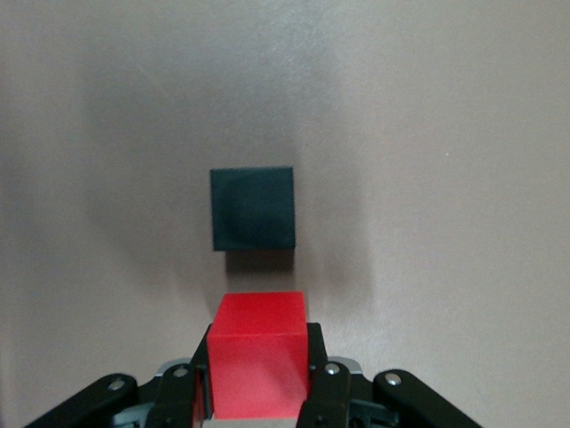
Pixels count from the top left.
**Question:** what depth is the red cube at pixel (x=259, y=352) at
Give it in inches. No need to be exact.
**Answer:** Approximately 5in.

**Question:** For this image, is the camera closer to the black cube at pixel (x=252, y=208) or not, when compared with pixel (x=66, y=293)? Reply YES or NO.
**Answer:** YES

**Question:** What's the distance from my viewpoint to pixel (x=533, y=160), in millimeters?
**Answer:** Around 178mm.

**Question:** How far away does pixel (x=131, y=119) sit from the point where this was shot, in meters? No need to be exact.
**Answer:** Somewhere near 0.18m.

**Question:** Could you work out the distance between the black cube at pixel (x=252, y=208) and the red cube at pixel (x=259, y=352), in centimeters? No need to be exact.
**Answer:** Approximately 6cm.

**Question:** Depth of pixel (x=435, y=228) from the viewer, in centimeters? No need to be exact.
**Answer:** 18cm or so.

